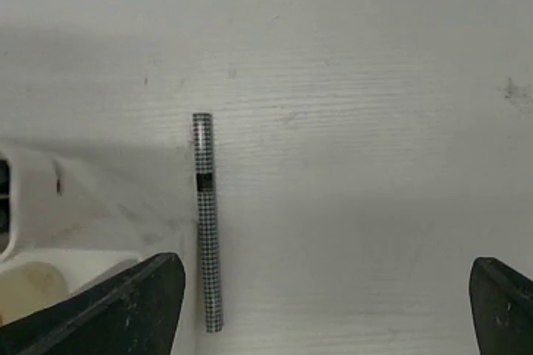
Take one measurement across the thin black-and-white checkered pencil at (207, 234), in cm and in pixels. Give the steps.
Physical size: about 13.0 cm
Edge pixels: (201, 112), (212, 333)
Size in the image = sqrt((212 - 201)^2 + (333 - 112)^2) = 221 px
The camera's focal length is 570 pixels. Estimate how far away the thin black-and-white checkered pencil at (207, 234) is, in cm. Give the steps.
Depth = focal length * physical size / size in the image = 570 * 13.0 / 221 = 33.5 cm
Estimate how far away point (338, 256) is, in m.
0.341
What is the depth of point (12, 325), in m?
0.095
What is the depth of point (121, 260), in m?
0.255
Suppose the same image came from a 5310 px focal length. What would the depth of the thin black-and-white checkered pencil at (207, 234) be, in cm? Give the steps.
Depth = focal length * physical size / size in the image = 5310 * 13.0 / 221 = 312.4 cm
